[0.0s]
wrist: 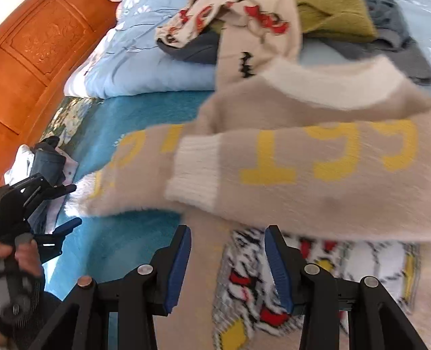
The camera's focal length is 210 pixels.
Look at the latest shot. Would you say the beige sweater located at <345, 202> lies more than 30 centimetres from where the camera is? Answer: No
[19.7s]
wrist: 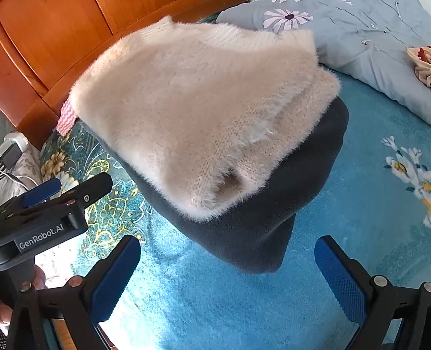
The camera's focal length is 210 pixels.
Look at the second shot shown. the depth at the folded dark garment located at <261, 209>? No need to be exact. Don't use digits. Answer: Sixteen centimetres
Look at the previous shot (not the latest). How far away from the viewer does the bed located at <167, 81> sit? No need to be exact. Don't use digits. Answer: Thirty-four centimetres
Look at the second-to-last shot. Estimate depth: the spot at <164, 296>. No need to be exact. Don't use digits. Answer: Six centimetres
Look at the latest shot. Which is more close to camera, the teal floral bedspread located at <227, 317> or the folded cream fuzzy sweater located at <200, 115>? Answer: The folded cream fuzzy sweater
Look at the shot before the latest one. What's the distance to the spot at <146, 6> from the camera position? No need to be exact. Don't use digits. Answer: Fifty-six centimetres
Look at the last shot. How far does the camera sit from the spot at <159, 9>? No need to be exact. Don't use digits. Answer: Fifty centimetres
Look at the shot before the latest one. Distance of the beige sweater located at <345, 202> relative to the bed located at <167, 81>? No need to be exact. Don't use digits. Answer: Thirty-four centimetres
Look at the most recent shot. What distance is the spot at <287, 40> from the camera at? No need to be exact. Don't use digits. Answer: Seventeen centimetres
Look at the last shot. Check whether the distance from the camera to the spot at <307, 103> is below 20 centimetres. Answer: Yes
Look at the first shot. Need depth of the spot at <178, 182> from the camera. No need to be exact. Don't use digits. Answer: Twenty-two centimetres
